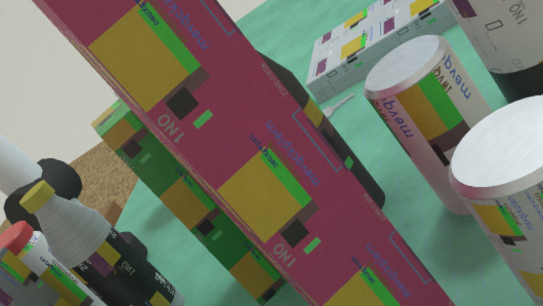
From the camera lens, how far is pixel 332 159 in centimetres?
32.3

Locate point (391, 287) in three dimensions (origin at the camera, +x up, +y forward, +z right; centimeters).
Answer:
(-7.0, 34.9, 6.3)

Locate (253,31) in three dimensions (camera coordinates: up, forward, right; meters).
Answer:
(0.247, 1.372, -0.037)

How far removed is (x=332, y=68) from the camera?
81.7 cm

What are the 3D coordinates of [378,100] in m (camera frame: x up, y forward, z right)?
(0.035, 0.451, 0.072)

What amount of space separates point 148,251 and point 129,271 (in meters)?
0.21

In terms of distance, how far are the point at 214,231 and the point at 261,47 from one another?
0.73 metres

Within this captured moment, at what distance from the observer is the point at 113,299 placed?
2.070 feet

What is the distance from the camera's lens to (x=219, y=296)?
63.5 cm

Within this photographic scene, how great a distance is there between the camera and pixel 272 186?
1.035 feet

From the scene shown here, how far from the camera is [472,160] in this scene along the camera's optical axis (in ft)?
1.12

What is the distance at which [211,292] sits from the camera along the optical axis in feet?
2.14

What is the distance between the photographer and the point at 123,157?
51.0 centimetres

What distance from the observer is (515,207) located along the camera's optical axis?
314 mm
